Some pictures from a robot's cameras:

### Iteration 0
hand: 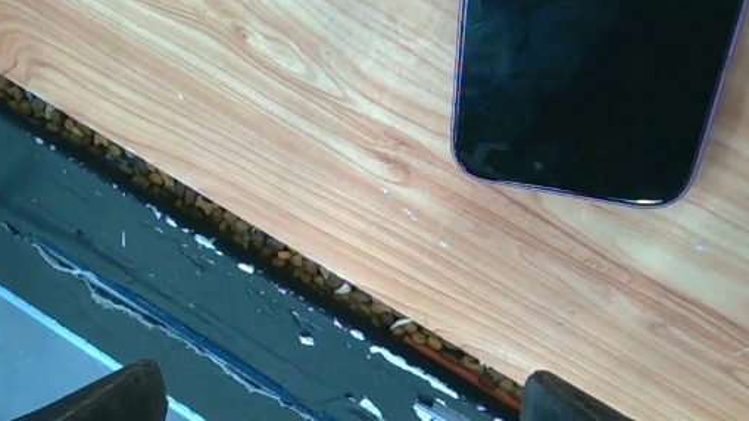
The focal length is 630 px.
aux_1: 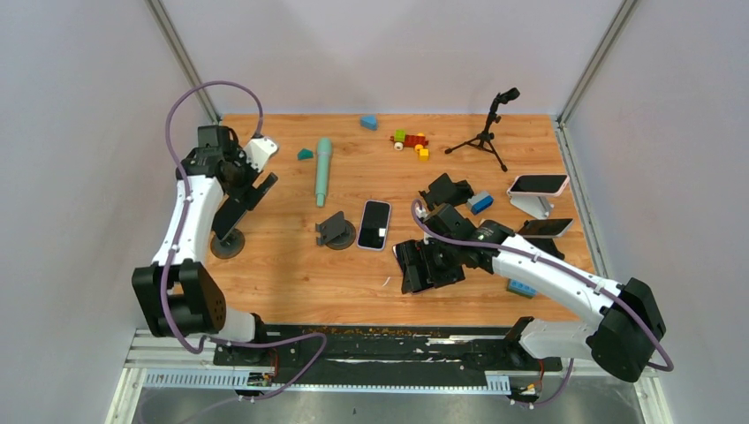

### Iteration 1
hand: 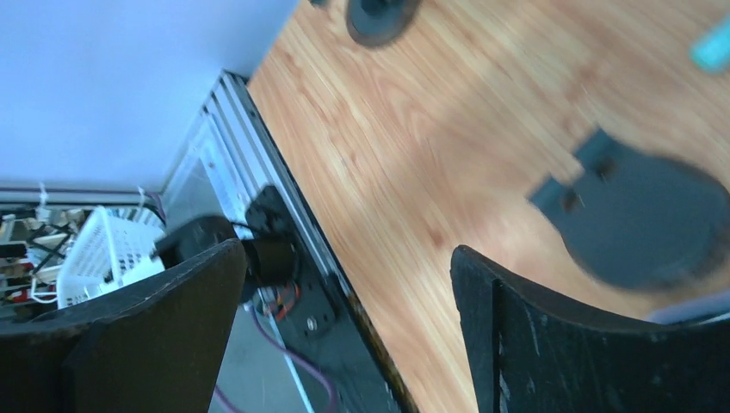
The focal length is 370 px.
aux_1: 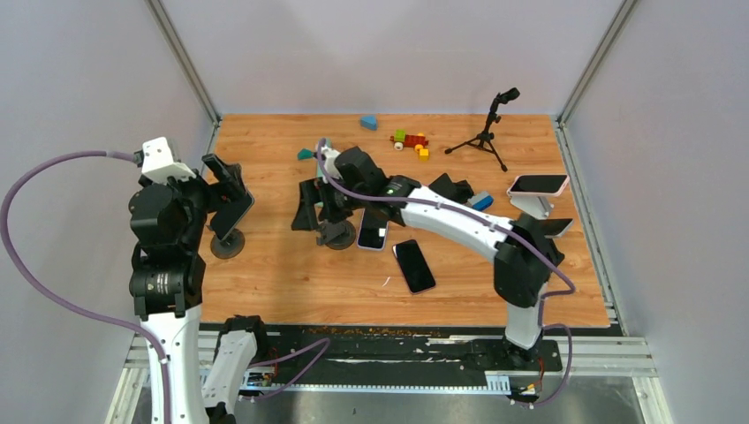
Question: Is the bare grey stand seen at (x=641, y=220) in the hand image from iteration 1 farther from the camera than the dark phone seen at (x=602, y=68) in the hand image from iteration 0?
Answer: Yes.

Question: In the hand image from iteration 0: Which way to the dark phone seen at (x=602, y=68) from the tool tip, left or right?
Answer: Right.

